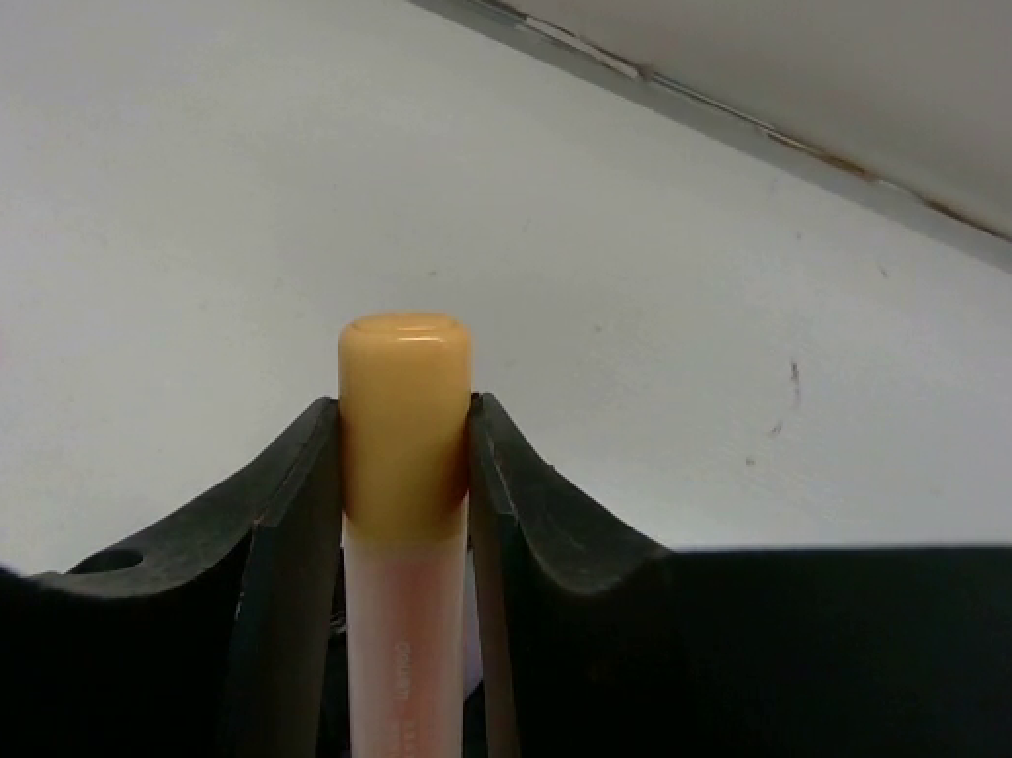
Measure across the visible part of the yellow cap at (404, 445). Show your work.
Real size: about 4.1 cm
Edge pixels: (404, 313), (404, 542)
Apparent size = 542 - 313 = 229 px
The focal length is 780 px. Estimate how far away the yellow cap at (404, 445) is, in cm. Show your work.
Depth = focal length * real size / apparent size = 780 * 4.1 / 229 = 14.0 cm
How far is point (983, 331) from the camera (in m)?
0.382
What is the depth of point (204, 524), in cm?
8.6
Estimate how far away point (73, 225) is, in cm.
40.5
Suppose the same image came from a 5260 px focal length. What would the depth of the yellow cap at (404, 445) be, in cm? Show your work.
Depth = focal length * real size / apparent size = 5260 * 4.1 / 229 = 94.2 cm
